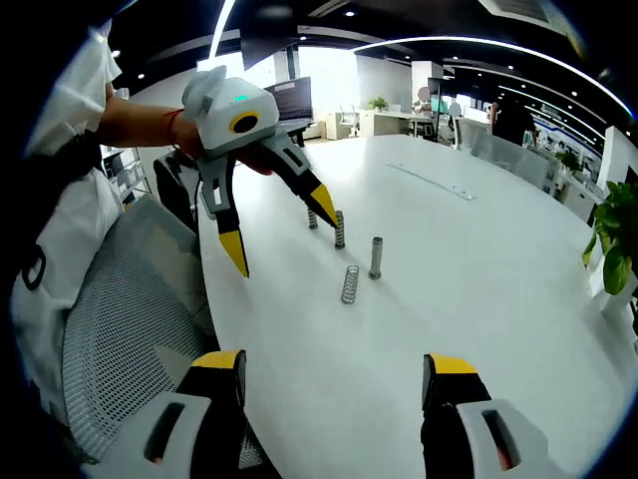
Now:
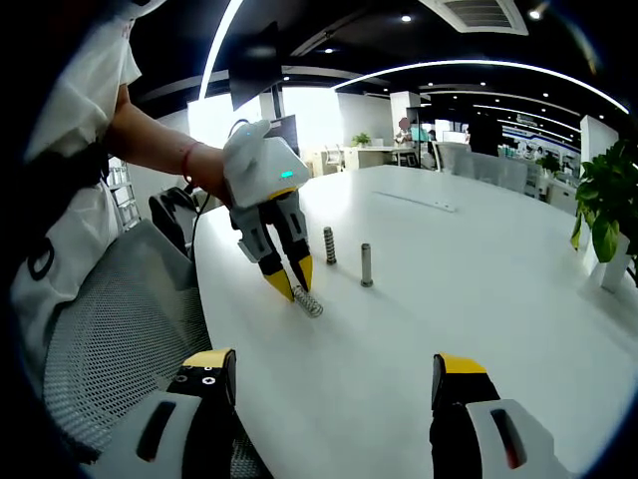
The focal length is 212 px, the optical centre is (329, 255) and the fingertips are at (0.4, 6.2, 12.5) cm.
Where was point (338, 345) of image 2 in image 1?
[343, 343]
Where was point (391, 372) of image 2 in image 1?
[390, 375]
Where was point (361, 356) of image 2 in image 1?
[364, 357]
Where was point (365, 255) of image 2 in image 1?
[376, 250]
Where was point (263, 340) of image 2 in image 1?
[270, 334]
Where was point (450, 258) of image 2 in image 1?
[460, 256]
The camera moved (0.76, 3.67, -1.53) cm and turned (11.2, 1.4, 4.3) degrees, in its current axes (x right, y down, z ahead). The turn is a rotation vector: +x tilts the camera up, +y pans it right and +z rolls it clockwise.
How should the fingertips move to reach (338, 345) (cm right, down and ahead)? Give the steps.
Match in image 1: (343, 343)
Lens distortion: small
Corrected for the turn = (343, 343) rotated by (-11.2, -1.4, -4.3) degrees = (348, 395)
Disparity in y = 395 - 345 = 50 px
Pixels from centre = 395 - 255 = 140 px
Depth = (focal length × move down - pixels from centre × move ahead) / disparity = (212 × 3.67 - 140 × (-1.53)) / 50 = (778.04 - (-214.2)) / 50 = 992.24 / 50 = 19.8 cm
Right of the camera ≈ 0.9 cm
Down from the camera ≈ 9.1 cm
From the fingertips = (right, down, depth) - fingertips = (0.9, 9.1, 19.8) - (0.4, 6.2, 12.5) = (0.5, 2.9, 7.3) cm
Would closing now pinch that exact spot? no
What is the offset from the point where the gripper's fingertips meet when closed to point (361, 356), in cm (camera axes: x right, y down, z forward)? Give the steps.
Match in image 1: (364, 357)
Lens distortion: small
Corrected for the turn = (364, 357) rotated by (-11.2, -1.4, -4.3) degrees = (373, 410)
Disparity in y = 410 - 356 = 54 px
Pixels from centre = 410 - 255 = 155 px
Depth = (focal length × move down - pixels from centre × move ahead) / disparity = (212 × 3.67 - 155 × (-1.53)) / 54 = (778.04 - (-237.15)) / 54 = 1015.19 / 54 = 18.8 cm
Right of the camera ≈ 3.2 cm
Down from the camera ≈ 9.8 cm
From the fingertips = (right, down, depth) - fingertips = (3.2, 9.8, 18.8) - (0.4, 6.2, 12.5) = (2.8, 3.6, 6.3) cm
Would closing now pinch that exact spot? no
